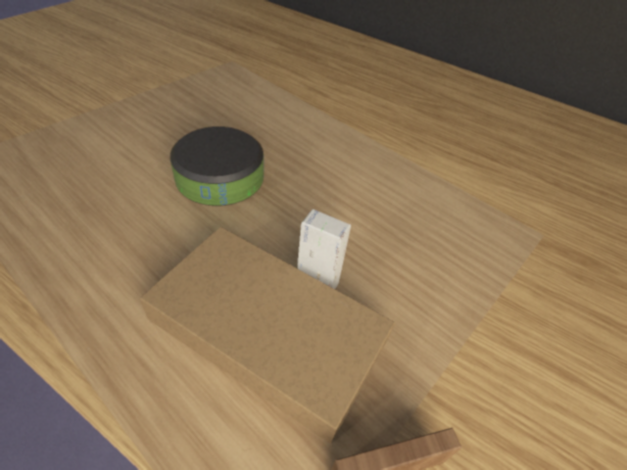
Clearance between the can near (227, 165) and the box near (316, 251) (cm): 9
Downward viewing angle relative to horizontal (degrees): 47
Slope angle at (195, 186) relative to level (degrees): 90
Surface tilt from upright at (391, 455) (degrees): 90
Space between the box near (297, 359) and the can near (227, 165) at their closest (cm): 5
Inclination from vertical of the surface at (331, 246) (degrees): 0
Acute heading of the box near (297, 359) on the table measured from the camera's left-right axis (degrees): 32
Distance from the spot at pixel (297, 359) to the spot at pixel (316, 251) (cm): 8
